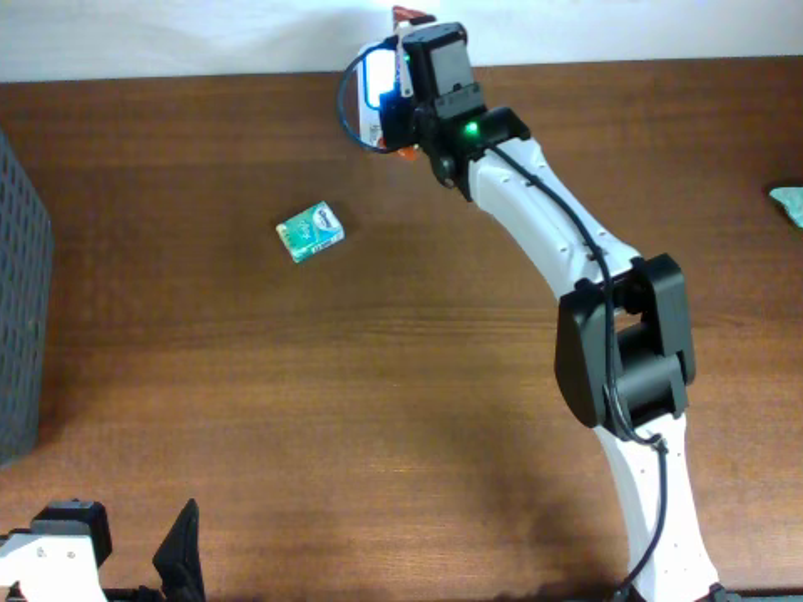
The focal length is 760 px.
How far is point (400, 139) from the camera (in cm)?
85.9
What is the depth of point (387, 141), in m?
0.855
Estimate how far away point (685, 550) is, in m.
0.650
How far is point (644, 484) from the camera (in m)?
0.620
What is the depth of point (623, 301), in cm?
59.7
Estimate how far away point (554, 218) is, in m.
0.611
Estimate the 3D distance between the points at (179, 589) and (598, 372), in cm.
34.0
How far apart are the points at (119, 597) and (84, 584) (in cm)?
3.6
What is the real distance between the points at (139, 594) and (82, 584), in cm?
4.9
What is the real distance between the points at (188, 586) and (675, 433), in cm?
38.9
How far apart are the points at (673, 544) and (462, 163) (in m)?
0.376
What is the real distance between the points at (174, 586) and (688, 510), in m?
0.416
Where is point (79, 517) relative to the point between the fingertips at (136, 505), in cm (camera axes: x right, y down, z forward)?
-4.7, 1.0, 0.2
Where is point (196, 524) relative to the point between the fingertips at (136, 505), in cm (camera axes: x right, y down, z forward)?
5.2, 1.1, -1.4
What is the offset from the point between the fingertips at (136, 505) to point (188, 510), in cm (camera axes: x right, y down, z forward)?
4.9, -0.3, -2.7
